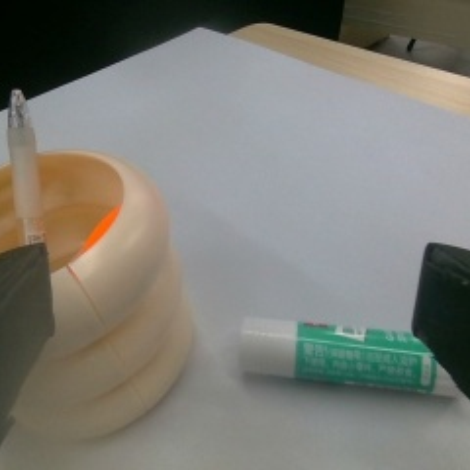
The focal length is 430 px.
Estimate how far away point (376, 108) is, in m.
0.354
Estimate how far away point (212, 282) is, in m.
0.249
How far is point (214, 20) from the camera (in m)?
0.937
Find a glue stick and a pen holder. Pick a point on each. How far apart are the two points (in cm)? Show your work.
Glue stick: at (306, 351), depth ≈ 18.5 cm
Pen holder: at (110, 363), depth ≈ 15.8 cm
Gap in the image plane ≈ 8.0 cm
Depth gap = 18.5 - 15.8 = 2.7 cm
Total distance = sqrt(gap in the image plane^2 + depth gap^2) = sqrt(8.0^2 + 2.7^2) = 8.4 cm
